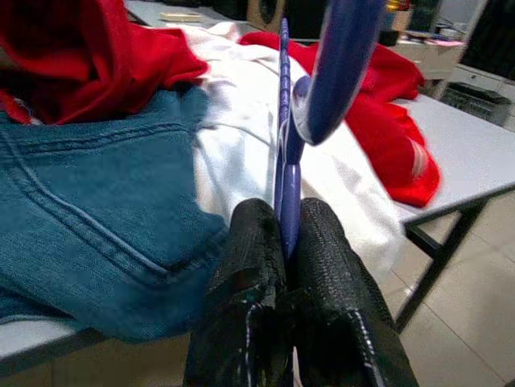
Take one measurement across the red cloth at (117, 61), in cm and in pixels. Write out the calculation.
Real size ~ 14.1 cm
Edge pixels: (14, 61), (203, 61)
Apparent size = 203 - 14 = 189 px
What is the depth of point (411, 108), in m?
0.565
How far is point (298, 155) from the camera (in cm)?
8.2
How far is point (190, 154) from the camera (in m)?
0.221
